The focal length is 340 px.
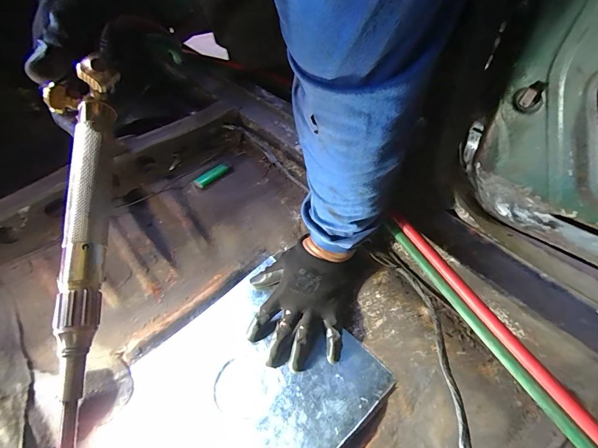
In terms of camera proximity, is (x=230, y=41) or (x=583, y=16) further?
(x=230, y=41)

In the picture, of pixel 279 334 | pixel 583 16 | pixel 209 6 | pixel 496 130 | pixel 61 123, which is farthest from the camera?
pixel 209 6

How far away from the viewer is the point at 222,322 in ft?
2.638

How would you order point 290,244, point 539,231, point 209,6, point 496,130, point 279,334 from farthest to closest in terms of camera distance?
1. point 209,6
2. point 290,244
3. point 279,334
4. point 539,231
5. point 496,130

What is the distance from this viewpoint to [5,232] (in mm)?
552

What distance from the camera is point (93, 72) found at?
0.818 ft

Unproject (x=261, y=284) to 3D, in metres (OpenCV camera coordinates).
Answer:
(-0.059, 0.095, 0.529)

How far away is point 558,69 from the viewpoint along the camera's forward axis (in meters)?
0.257

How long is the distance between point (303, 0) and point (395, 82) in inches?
2.90

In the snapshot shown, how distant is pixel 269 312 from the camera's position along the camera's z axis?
483 millimetres

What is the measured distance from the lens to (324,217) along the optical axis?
0.397 metres

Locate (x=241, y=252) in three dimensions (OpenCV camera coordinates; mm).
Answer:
(-98, 49, 576)

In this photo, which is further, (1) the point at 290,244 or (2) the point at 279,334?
(1) the point at 290,244

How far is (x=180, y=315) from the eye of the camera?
0.527 metres

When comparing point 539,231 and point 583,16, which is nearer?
point 583,16

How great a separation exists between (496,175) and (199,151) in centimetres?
53.4

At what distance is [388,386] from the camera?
0.429m

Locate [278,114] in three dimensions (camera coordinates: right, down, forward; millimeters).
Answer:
(-38, -205, 631)

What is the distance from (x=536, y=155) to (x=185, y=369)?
0.691 meters

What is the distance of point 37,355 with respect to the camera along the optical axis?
46.3 cm

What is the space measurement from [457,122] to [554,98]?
94 millimetres

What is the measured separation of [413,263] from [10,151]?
1.007 m

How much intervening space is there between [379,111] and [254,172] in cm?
46.3
